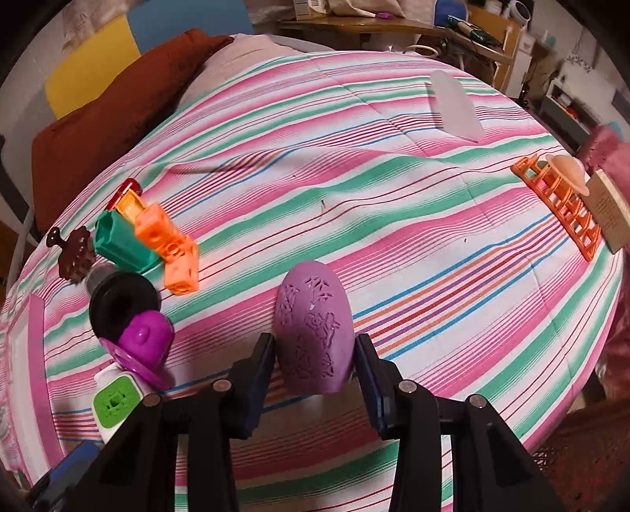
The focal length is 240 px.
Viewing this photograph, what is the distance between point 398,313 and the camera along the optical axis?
0.13 metres

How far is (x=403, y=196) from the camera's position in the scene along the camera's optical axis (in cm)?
17.2

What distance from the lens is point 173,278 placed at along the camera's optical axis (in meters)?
0.14

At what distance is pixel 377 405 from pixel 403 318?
0.07 m

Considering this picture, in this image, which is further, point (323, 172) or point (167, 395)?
point (323, 172)

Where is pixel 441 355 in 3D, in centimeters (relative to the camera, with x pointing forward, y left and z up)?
(11.8, -7.3, -5.6)

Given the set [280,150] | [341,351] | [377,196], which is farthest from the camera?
[280,150]

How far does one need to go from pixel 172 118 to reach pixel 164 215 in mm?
290

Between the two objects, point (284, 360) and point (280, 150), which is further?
point (280, 150)

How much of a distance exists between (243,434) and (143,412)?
3.5 cm

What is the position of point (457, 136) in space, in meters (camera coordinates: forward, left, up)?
(0.210, -0.156, 0.136)

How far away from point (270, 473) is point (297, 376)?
0.222 ft

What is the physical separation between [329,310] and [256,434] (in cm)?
8.5

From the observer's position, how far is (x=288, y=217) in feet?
0.57

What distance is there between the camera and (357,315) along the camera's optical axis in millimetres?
136

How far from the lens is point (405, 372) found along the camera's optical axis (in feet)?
0.38

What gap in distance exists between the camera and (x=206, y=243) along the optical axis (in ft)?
0.57

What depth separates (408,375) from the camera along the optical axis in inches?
4.56

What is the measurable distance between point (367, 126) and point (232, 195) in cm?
15.2

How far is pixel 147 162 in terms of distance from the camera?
0.24 meters

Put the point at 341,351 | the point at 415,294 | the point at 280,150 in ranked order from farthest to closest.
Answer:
the point at 280,150
the point at 415,294
the point at 341,351

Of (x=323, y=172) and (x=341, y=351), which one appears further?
(x=323, y=172)

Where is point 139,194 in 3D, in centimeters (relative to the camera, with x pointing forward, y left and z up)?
(21.4, 19.5, 7.3)
